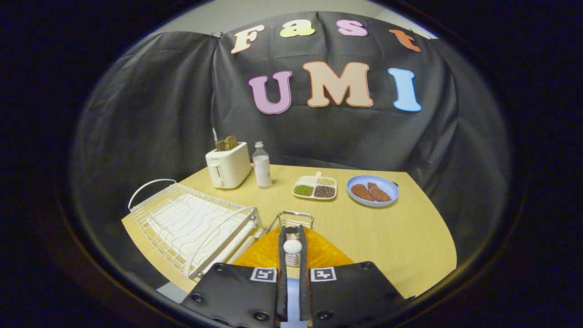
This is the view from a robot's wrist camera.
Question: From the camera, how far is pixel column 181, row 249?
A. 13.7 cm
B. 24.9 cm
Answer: B

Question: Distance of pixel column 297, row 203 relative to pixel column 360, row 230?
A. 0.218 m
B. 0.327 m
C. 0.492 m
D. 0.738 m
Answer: A

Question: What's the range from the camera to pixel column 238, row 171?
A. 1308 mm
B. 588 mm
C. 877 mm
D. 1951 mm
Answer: B

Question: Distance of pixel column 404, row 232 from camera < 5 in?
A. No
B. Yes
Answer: A

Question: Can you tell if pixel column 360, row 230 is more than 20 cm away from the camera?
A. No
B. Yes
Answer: B

